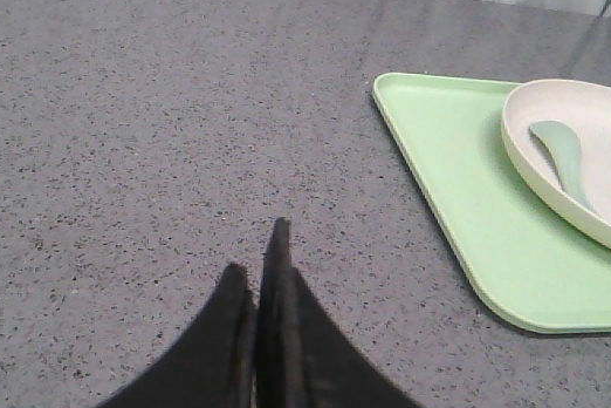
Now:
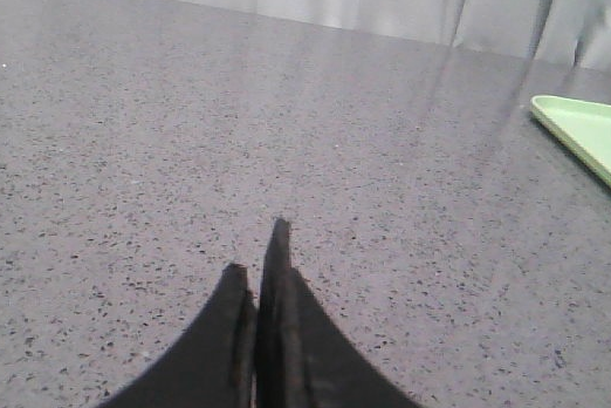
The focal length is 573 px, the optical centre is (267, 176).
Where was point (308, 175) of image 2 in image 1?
[112, 264]
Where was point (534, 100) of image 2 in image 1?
[376, 82]
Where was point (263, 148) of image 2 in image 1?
[62, 223]
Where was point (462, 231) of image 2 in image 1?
hidden
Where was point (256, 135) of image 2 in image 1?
[56, 199]
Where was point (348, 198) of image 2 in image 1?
[154, 298]
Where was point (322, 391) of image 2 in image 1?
on the gripper
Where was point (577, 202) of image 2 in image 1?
[399, 241]
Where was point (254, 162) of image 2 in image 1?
[47, 255]
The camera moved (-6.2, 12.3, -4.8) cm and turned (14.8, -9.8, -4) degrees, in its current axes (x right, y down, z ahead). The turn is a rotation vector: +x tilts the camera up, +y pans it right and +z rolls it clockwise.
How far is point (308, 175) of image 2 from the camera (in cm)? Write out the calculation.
Same point in image 1: (112, 264)
Lens distortion: small
Without the rotation = (112, 264) rotated by (-14.8, 9.8, 4) degrees = (195, 411)
Parallax in y = 411 - 175 = 236 px
Pixels from centre = 411 - 176 = 235 px
Depth = (focal length * move down - pixels from centre * move ahead) / parallax = (573 * 12.3 - 235 * (-4.8)) / 236 = (7047.9 - (-1128)) / 236 = 8175.9 / 236 = 34.6 cm
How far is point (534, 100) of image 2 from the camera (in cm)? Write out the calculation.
Same point in image 1: (376, 82)
Lens distortion: small
Without the rotation = (376, 82) rotated by (-14.8, 9.8, 4) degrees = (483, 242)
Parallax in y = 242 - 100 = 142 px
Pixels from centre = 242 - 176 = 66 px
Depth = (focal length * move down - pixels from centre * move ahead) / parallax = (573 * 12.3 - 66 * (-4.8)) / 142 = (7047.9 - (-316.8)) / 142 = 7364.7 / 142 = 51.9 cm
